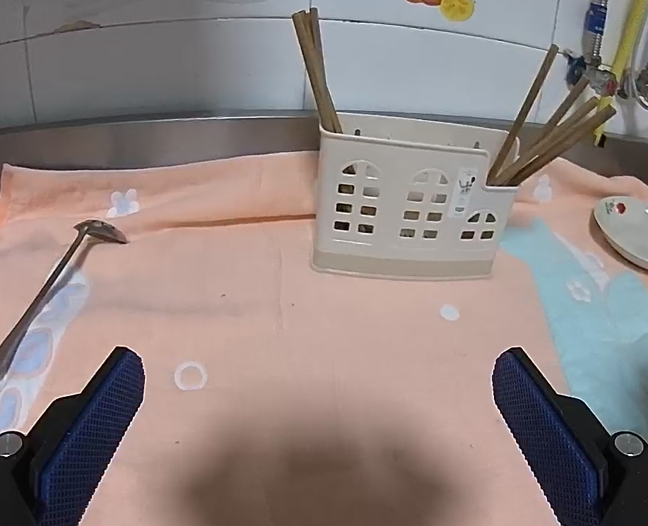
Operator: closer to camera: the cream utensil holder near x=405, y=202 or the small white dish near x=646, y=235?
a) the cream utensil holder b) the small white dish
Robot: a
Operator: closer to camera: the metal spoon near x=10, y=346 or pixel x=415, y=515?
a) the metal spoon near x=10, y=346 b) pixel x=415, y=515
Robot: b
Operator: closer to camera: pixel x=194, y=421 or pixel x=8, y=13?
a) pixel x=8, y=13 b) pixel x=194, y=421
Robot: b
